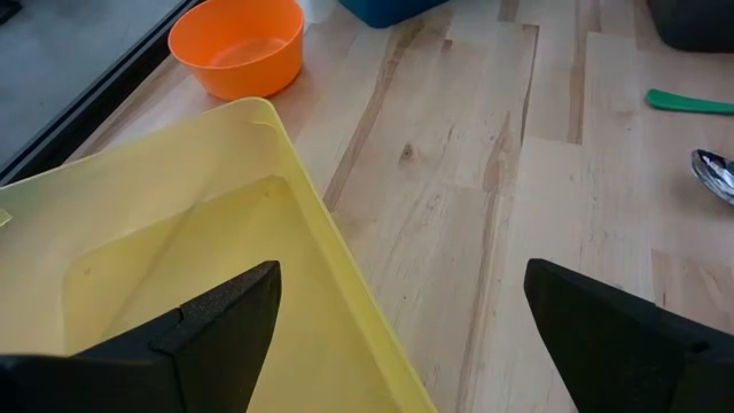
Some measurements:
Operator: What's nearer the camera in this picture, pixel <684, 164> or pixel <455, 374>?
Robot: pixel <455, 374>
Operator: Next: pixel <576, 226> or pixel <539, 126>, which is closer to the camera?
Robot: pixel <576, 226>
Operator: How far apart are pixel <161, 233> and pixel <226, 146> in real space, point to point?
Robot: 8.2cm
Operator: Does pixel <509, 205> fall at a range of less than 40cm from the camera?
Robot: yes
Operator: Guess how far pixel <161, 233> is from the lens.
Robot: 26.7cm
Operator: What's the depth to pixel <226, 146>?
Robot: 25.2cm
